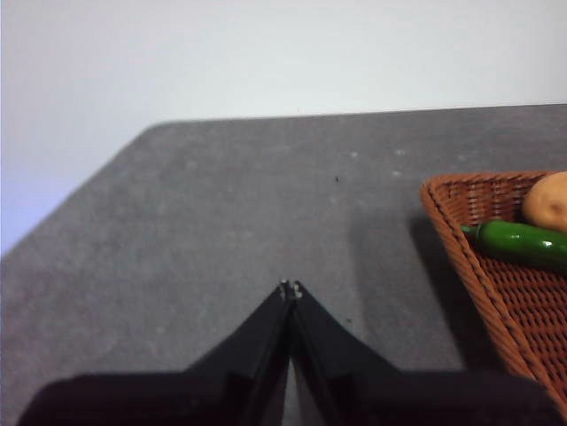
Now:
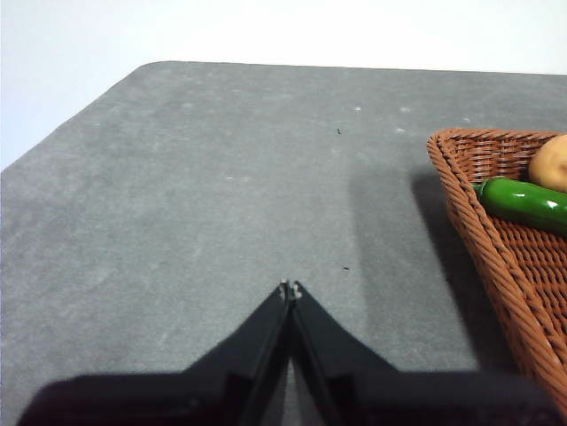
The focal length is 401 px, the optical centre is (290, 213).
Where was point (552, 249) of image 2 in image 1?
[552, 289]
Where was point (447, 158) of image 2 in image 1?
[439, 206]
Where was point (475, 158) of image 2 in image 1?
[468, 201]
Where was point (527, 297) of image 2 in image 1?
[522, 350]
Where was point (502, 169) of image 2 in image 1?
[497, 209]
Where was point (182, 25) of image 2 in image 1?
[183, 87]
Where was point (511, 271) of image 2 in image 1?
[505, 322]
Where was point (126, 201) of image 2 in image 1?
[133, 265]
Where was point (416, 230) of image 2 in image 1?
[417, 276]
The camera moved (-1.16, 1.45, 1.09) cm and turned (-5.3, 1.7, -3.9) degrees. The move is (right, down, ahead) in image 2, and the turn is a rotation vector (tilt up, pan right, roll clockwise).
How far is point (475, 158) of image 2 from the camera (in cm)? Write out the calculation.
In image 1: (468, 201)
Lens distortion: small
Corrected for the turn = (468, 201) rotated by (5.3, -1.7, 3.9) degrees = (457, 176)
Disparity in x = 457 - 475 = -18 px
Pixels from centre = 457 - 290 = 167 px
Depth = (focal length * move right - pixels from centre * move ahead) / disparity = (401 * (-1.16) - 167 * 1.09) / (-18) = (-465.16 - 182.03) / (-18) = -647.19 / (-18) = 36.0 cm
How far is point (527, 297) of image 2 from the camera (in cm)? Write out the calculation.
In image 1: (522, 350)
Lens distortion: small
Corrected for the turn = (522, 350) rotated by (5.3, -1.7, 3.9) degrees = (492, 322)
Disparity in x = 492 - 527 = -35 px
Pixels from centre = 492 - 290 = 202 px
Depth = (focal length * move right - pixels from centre * move ahead) / disparity = (401 * (-1.16) - 202 * 1.09) / (-35) = (-465.16 - 220.18) / (-35) = -685.34 / (-35) = 19.6 cm
